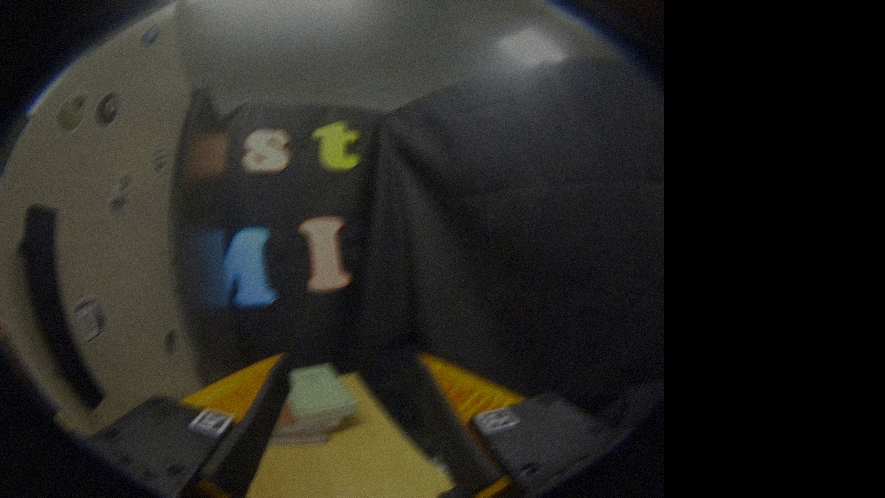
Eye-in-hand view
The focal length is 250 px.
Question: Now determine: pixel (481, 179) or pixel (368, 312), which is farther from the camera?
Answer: pixel (368, 312)

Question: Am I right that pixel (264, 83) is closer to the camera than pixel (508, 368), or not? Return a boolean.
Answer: false

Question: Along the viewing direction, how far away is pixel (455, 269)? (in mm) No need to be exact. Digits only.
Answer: 735

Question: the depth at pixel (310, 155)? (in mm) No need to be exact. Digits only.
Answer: 932

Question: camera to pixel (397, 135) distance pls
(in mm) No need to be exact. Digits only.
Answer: 963

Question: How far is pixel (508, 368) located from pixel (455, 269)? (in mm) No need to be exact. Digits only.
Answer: 423

